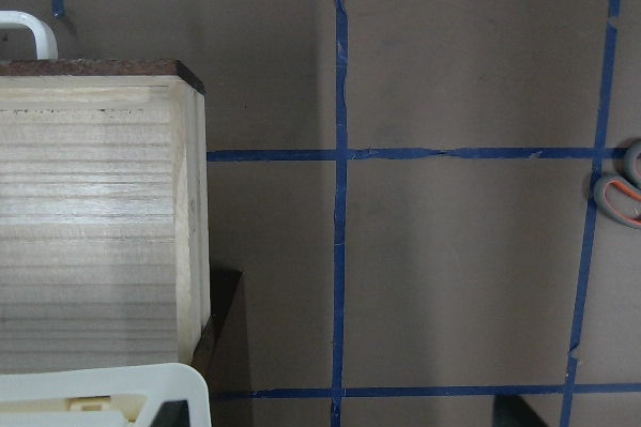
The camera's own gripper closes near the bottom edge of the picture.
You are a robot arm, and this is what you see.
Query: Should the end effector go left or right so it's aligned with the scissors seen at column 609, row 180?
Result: I'd say right.
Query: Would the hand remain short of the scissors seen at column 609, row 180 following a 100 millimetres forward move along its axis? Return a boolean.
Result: true
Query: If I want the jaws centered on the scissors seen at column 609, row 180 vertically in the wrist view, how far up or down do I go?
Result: Just 69 millimetres up.
